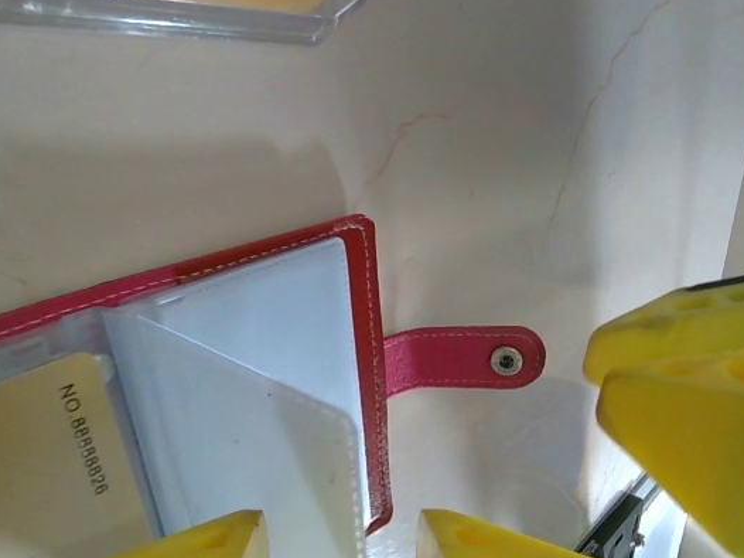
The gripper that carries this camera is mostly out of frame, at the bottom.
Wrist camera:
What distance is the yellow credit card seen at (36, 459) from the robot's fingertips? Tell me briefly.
Around 59 mm to the yellow credit card seen at (36, 459).
